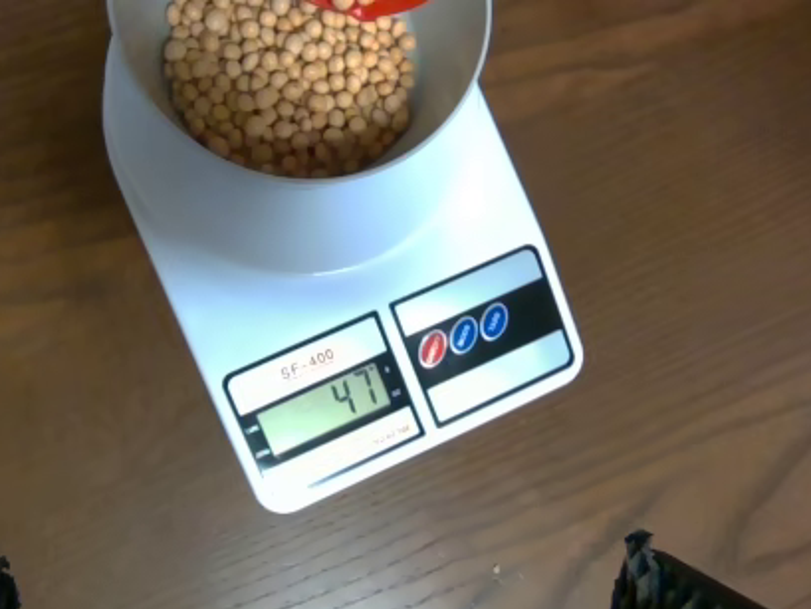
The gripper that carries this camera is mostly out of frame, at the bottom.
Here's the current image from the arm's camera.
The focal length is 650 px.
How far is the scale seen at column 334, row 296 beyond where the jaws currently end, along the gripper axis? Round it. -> 17 centimetres.
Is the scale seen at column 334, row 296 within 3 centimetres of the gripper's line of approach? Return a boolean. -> True
